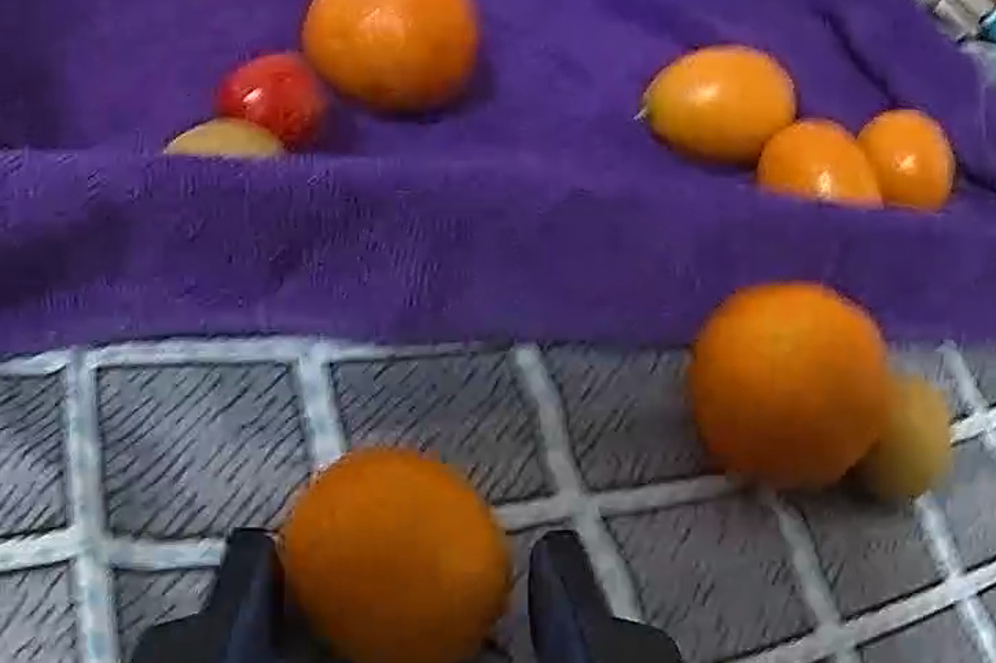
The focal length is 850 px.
Prompt: Would the lens need a longer focus distance for the mandarin at (394, 560) than for the cherry tomato at (271, 98)?
Response: no

Prompt: Reading the scene right to left like a line of text, which comes first, the yellowish fruit at (907, 437) or the mandarin at (394, 560)?
Response: the yellowish fruit

Prompt: To keep the cherry tomato at (271, 98) in view, which half of the photo should you cover, the right or left?
Response: right

Prompt: If this picture were rotated 180 degrees, would the mandarin at (394, 560) end up to the right or left of the yellowish fruit at (907, 437)?
Response: right

Prompt: Suppose you trimmed away the right half of the picture. Would most of the cherry tomato at (271, 98) remain?
Response: yes

